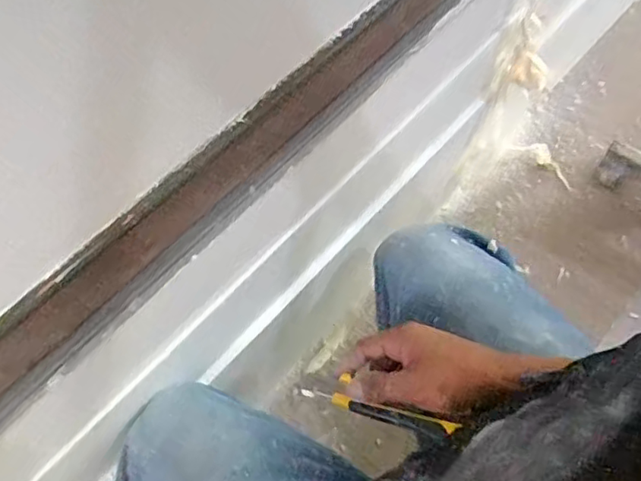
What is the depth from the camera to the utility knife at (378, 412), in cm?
51.6
